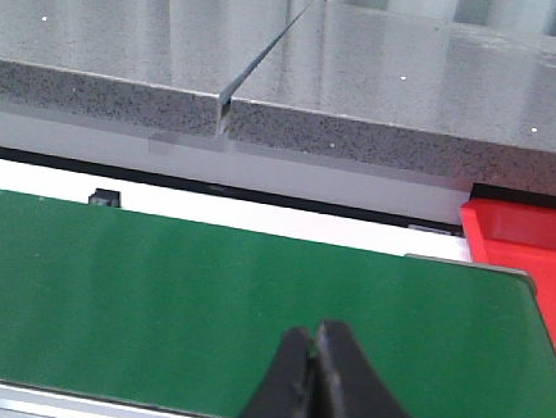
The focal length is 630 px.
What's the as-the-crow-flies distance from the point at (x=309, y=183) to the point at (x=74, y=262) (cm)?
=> Roughly 26.3cm.
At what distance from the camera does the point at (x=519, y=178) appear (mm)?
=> It's 497mm away.
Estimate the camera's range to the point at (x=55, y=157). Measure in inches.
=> Close to 23.3in.
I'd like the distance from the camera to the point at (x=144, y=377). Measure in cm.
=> Around 26.1cm.
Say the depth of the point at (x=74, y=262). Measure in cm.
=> Maybe 33.0cm.
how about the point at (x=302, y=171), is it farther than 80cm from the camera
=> Nope
